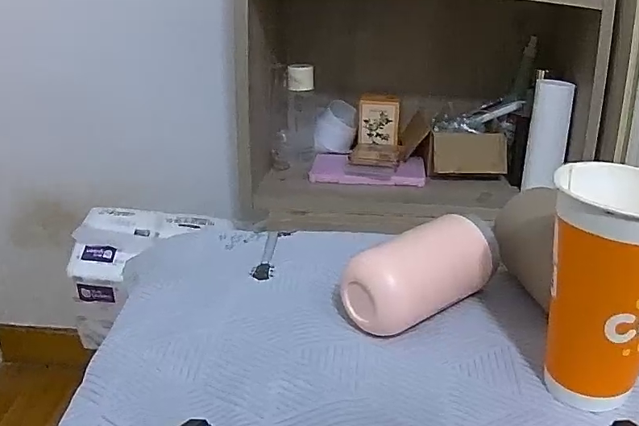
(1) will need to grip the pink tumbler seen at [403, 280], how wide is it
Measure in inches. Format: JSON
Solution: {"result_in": 2.3}
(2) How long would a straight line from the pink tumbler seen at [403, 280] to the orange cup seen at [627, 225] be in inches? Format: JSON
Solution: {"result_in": 6.0}
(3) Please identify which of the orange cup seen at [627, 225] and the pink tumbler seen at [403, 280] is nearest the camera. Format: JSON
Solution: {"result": "orange cup"}
